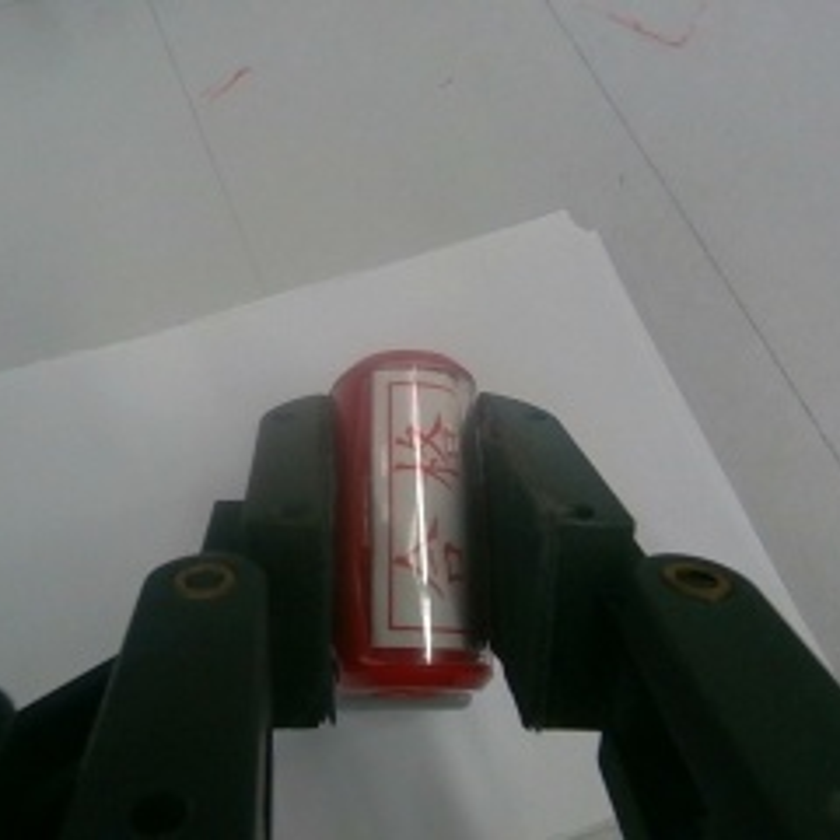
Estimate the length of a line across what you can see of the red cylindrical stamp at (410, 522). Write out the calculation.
Actual size: about 4.7 cm
Endpoints: (408, 351), (413, 694)
Apparent size = sqrt((413 - 408)^2 + (694 - 351)^2) = 343 px
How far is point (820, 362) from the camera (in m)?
0.152
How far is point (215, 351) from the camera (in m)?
0.146
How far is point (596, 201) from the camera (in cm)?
16.4
